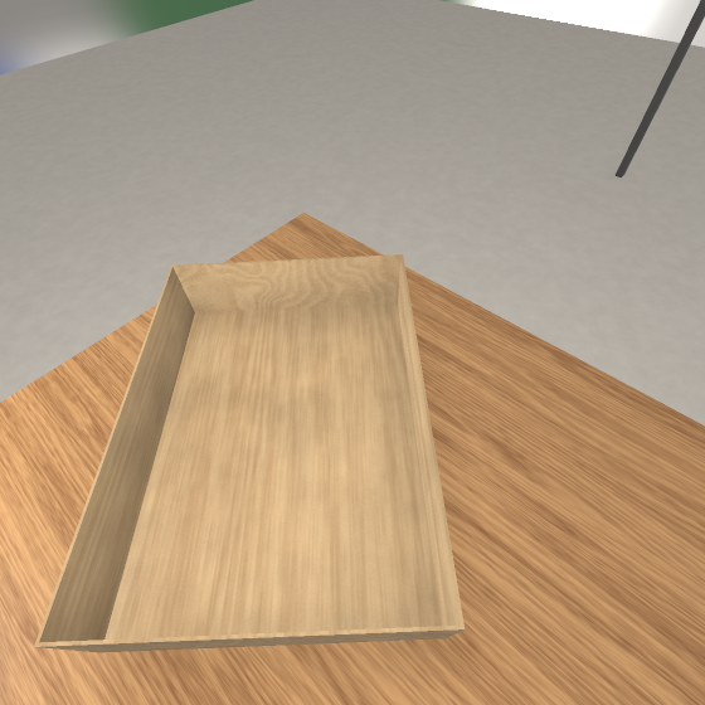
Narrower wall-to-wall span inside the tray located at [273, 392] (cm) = 18.4 centimeters
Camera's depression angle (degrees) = 52 deg
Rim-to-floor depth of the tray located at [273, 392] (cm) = 5.4 centimeters
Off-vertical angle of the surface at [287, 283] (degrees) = 0 deg
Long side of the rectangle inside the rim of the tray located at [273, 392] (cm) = 24.9 centimeters
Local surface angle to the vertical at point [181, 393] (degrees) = 90 deg
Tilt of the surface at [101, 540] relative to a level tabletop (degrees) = 90 deg
